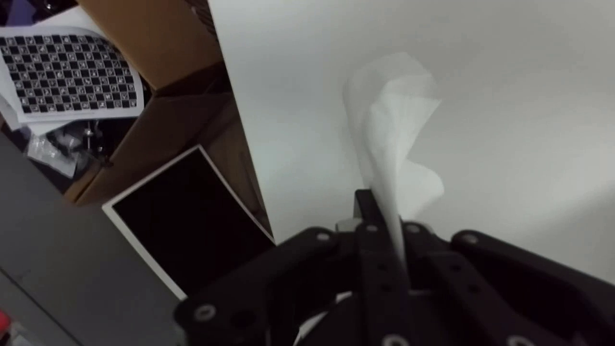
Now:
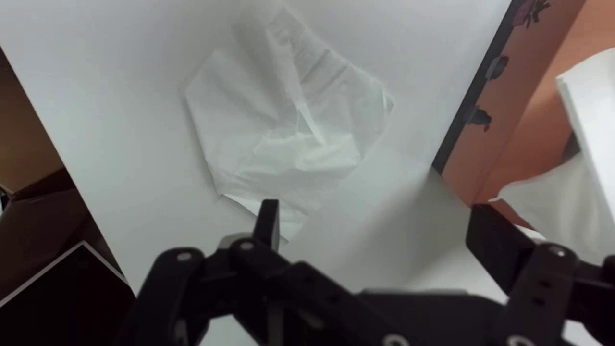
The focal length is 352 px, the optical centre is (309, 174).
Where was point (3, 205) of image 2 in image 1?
[145, 100]
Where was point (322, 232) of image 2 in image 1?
[500, 200]
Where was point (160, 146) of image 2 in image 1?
[333, 65]
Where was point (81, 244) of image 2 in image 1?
[197, 147]
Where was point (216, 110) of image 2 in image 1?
[415, 29]
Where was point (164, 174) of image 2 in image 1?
[329, 98]
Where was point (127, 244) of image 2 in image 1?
[272, 165]
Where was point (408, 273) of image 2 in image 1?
[598, 273]
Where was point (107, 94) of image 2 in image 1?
out of view
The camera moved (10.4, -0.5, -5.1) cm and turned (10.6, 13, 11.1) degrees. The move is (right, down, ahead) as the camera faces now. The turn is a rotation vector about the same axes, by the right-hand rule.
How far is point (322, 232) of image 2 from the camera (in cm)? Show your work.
In image 1: (500, 200)
Lens distortion: small
Without the rotation = (500, 200) rotated by (-10.6, -13, -11.1) degrees = (417, 234)
Disparity in x = 417 − 322 = 95 px
Pixels from centre = 417 − 309 = 108 px
Depth = (focal length × move right − pixels from centre × move ahead) ÷ disparity = (352 × 10.4 − 108 × (-5.1)) ÷ 95 = (3660.8 − (-550.8)) ÷ 95 = 4211.6 ÷ 95 = 44.3 cm
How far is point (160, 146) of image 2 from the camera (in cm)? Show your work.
In image 1: (333, 65)
Lens distortion: small
Without the rotation = (333, 65) rotated by (-10.6, -13, -11.1) degrees = (239, 137)
Disparity in x = 239 − 160 = 79 px
Pixels from centre = 239 − 309 = -70 px
Depth = (focal length × move right − pixels from centre × move ahead) ÷ disparity = (352 × 10.4 − (-70) × (-5.1)) ÷ 79 = (3660.8 − 357) ÷ 79 = 3303.8 ÷ 79 = 41.8 cm
